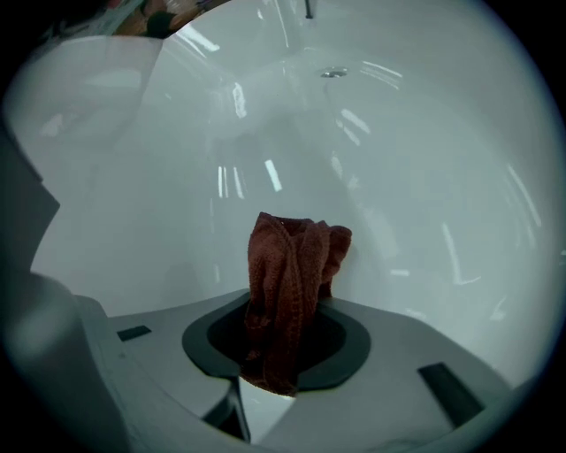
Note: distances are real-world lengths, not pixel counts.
The estimated distance from pixel (257, 297) to pixel (245, 307) is 0.011 metres.
The estimated distance from pixel (268, 320) to pixel (260, 291) is 0.019 metres.
The estimated distance from pixel (262, 272) to pixel (301, 315) is 0.035 metres.
From where the picture was taken, pixel (301, 315) is about 0.067 metres away.
